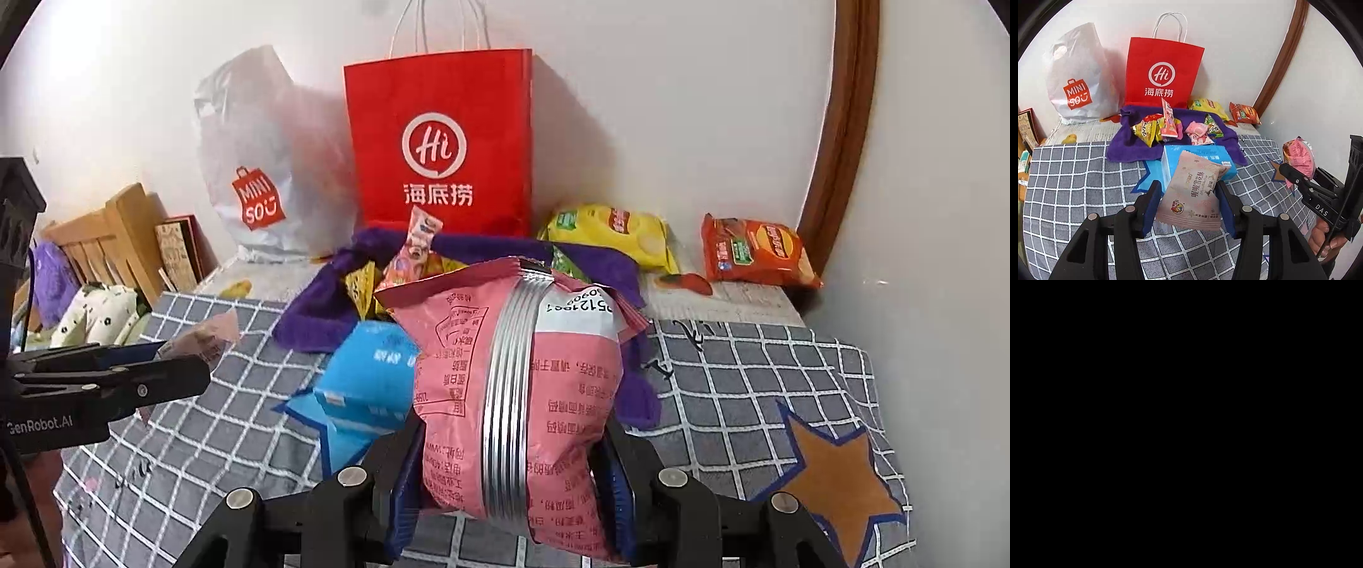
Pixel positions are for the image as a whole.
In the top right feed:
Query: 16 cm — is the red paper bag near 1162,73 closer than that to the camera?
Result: no
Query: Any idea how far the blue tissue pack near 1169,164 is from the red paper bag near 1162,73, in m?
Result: about 0.290 m
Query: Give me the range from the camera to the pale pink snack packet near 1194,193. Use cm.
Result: about 10.8 cm
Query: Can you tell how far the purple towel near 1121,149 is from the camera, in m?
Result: about 0.272 m
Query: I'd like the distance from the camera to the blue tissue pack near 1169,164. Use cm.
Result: about 25.1 cm
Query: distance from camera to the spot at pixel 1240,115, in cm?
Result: about 59.8 cm
